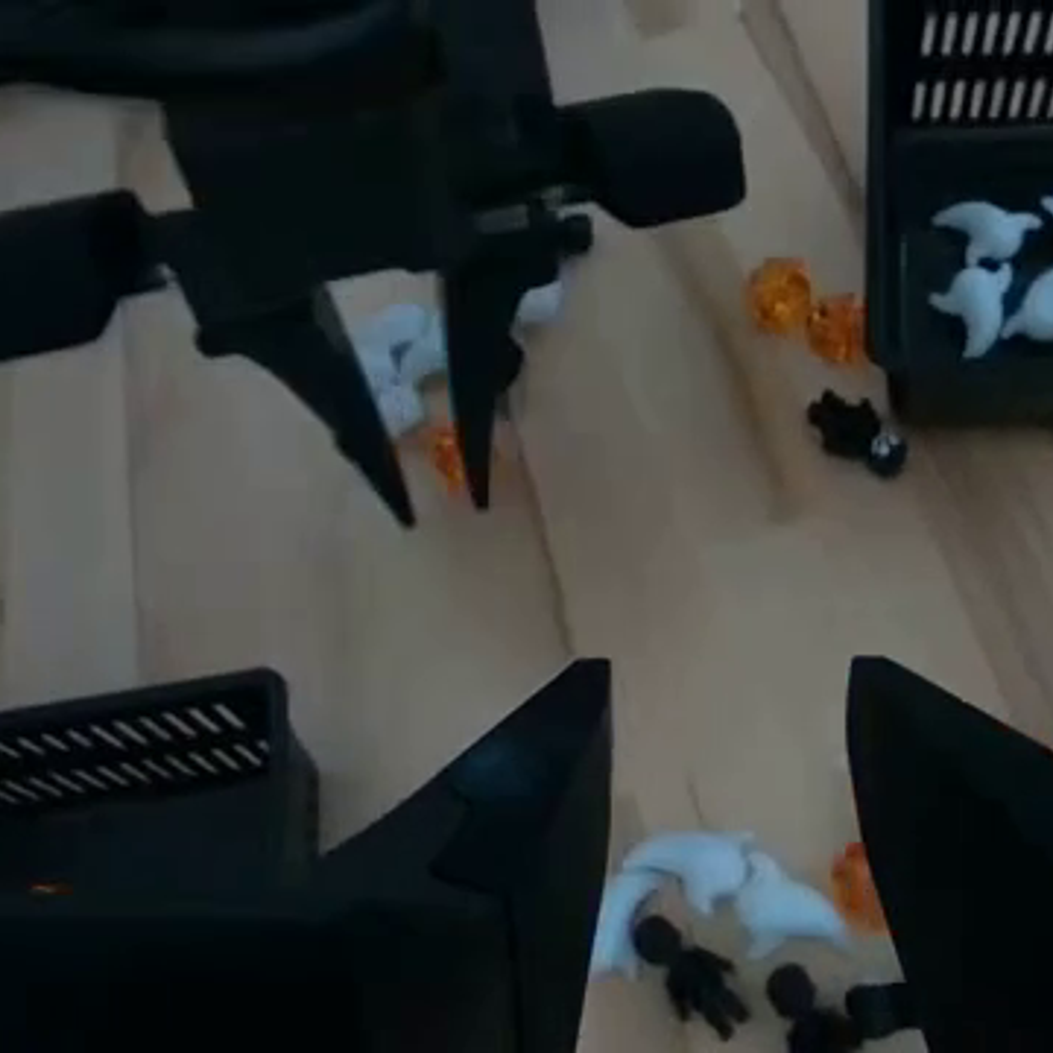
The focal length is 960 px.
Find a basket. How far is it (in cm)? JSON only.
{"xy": [1033, 92], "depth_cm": 34.3}
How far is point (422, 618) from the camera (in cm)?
30.1
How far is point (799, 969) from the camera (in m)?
0.243
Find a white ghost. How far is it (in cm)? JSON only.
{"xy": [975, 296], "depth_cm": 31.6}
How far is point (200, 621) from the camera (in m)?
0.309
